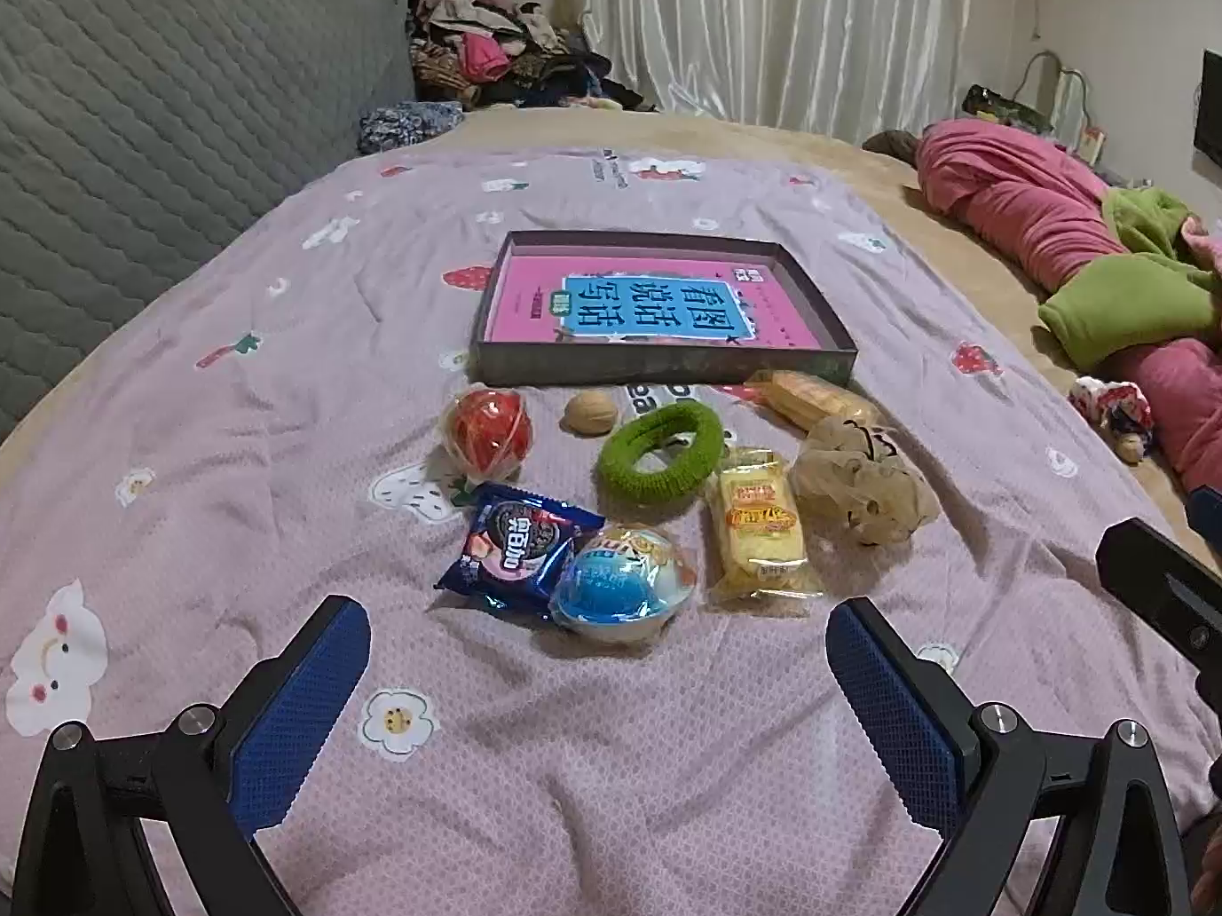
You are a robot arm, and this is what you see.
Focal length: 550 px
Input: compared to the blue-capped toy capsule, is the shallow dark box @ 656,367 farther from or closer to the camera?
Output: Farther
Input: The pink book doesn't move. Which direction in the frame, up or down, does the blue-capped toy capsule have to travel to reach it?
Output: Up
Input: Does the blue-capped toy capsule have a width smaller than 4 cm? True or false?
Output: False
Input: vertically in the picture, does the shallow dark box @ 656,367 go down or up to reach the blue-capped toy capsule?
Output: Down
